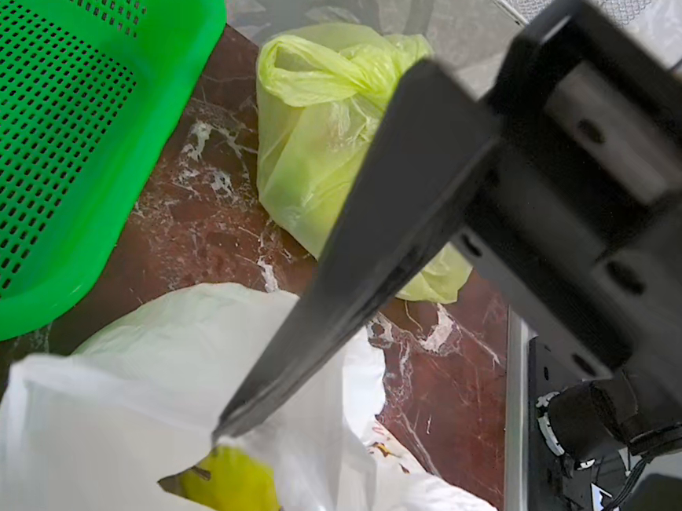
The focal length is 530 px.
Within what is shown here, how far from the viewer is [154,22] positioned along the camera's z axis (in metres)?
0.470

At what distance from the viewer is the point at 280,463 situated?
0.114 metres

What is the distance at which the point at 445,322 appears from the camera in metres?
0.536

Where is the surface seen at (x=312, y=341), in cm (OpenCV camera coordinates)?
(-0.6, 1.5, 9.8)

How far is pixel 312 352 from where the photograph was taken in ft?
0.333

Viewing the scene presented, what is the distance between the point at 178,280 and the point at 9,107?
0.175 m

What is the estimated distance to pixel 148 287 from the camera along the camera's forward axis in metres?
0.377

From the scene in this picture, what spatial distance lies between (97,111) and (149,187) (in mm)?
76

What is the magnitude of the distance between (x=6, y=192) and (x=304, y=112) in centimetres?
21.9

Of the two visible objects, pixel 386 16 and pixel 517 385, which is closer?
pixel 517 385

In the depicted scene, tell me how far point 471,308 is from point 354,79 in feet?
0.903

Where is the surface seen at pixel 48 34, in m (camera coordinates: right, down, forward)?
(-0.251, -0.177, 0.446)

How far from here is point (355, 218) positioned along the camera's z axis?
9.6 centimetres

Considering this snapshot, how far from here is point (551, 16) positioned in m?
0.096

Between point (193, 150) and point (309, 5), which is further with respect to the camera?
point (309, 5)

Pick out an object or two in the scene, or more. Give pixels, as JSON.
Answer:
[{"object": "yellow-green pear", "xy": [235, 483]}]

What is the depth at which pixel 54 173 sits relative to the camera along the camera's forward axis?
1.247ft

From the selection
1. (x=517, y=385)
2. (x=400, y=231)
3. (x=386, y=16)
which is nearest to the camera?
(x=400, y=231)
